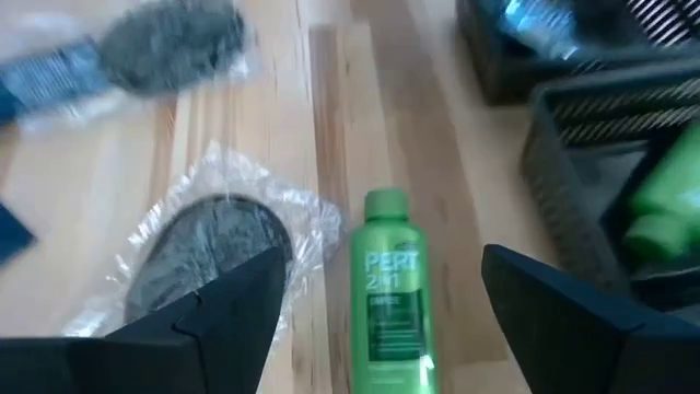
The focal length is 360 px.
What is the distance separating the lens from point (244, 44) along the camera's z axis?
247mm

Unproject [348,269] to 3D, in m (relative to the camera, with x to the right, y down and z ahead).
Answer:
(-0.005, 0.038, 0.190)

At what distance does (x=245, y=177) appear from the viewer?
0.208 metres

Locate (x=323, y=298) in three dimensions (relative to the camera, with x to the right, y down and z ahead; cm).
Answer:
(-1.8, 5.2, 18.4)

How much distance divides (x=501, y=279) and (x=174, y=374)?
7.9 cm

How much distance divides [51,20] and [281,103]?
18.6 cm

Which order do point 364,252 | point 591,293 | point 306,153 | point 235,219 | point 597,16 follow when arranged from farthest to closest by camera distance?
point 597,16 > point 306,153 > point 235,219 > point 364,252 > point 591,293

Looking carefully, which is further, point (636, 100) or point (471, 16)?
point (471, 16)

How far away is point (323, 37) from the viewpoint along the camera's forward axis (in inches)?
9.95

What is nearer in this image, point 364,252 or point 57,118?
point 364,252

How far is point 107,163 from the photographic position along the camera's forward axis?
21.1cm

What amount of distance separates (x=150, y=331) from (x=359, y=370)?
11.3cm

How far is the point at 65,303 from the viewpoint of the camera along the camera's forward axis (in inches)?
7.09

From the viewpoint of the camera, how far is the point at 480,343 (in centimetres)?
17.6

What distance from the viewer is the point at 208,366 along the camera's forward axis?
0.200 feet

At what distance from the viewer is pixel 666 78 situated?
0.179 m

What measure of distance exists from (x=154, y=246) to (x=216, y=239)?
0.034 metres
